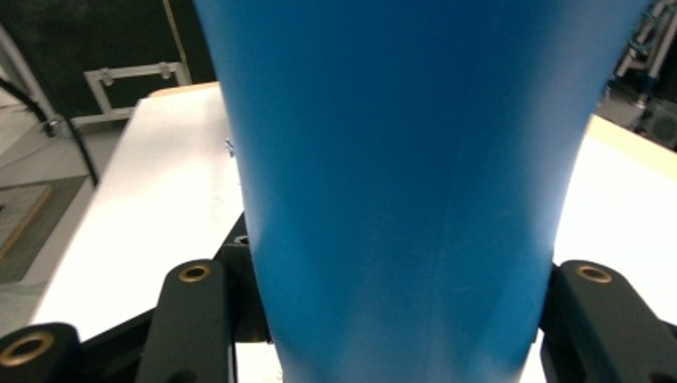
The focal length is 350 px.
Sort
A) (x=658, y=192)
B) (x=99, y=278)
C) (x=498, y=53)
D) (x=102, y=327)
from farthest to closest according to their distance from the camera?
(x=658, y=192) → (x=99, y=278) → (x=102, y=327) → (x=498, y=53)

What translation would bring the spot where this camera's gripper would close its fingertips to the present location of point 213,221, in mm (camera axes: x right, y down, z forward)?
(-113, 19, 176)

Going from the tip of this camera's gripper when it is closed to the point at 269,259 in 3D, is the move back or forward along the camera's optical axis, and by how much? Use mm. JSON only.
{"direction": "back", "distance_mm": 50}

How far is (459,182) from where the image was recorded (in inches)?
1.73

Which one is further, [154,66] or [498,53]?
[154,66]

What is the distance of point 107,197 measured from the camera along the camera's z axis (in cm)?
32.1

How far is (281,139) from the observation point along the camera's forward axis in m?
0.046

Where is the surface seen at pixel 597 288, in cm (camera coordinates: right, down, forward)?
(5.2, 1.9, 6.8)

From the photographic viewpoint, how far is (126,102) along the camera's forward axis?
1.706m

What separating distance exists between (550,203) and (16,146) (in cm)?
248.6

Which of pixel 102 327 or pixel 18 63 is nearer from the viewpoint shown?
pixel 102 327

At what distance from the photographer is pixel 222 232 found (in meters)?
0.276

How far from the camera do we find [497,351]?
64mm

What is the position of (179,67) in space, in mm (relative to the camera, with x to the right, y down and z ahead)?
(-751, -584, 1638)

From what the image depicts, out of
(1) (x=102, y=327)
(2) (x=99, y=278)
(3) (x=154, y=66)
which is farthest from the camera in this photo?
(3) (x=154, y=66)

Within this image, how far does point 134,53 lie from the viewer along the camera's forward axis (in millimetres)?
1582

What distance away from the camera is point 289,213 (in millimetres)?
52

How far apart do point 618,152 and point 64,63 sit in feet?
6.674

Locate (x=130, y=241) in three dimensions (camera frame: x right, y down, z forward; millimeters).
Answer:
(-164, 40, 273)

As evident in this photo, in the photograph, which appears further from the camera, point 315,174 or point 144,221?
point 144,221

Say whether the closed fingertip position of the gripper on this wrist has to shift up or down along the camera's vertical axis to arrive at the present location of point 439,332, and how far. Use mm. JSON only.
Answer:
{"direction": "down", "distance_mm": 17}

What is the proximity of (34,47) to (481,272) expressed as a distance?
2107 mm

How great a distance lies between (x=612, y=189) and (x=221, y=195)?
34.5 centimetres

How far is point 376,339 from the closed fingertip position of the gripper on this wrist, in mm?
56

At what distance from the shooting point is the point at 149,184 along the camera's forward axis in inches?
13.21
